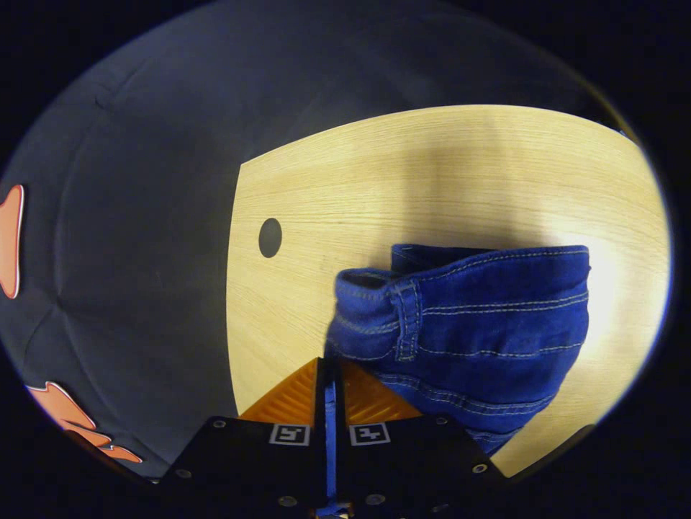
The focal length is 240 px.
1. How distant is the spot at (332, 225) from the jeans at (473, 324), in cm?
16.4 centimetres
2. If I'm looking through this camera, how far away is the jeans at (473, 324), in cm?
11.8 centimetres
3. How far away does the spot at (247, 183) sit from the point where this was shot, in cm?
35.6 centimetres
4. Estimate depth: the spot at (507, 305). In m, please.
0.109 metres
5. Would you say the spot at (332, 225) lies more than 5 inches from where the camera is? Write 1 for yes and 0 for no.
1
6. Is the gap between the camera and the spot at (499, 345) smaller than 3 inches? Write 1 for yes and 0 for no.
0
